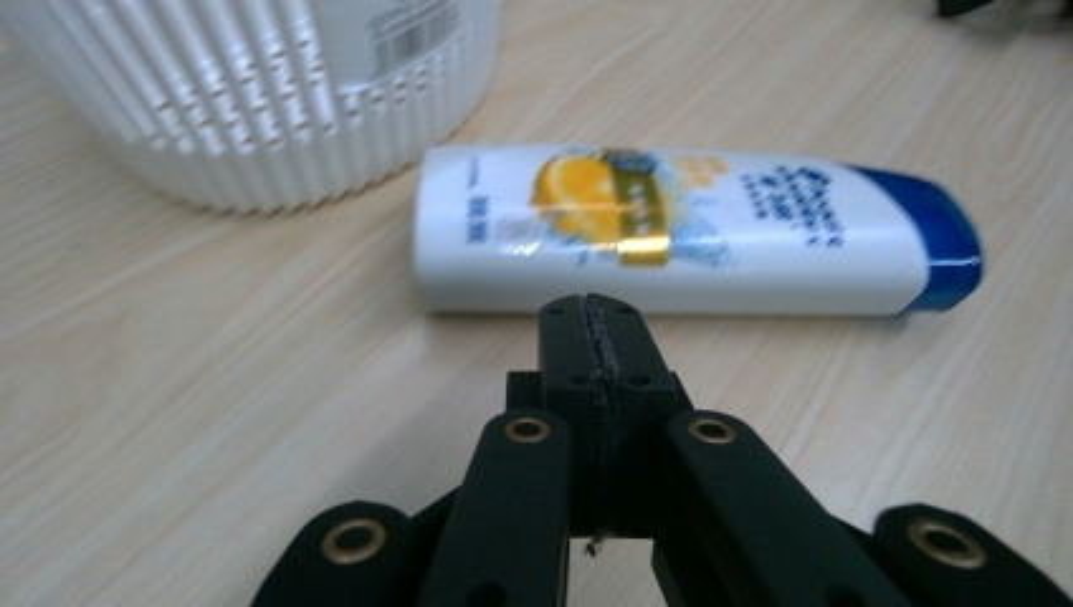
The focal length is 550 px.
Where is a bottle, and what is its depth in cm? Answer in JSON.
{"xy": [679, 231], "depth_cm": 15.4}
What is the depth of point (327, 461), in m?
0.145
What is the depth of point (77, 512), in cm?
13.4
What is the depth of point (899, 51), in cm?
27.5
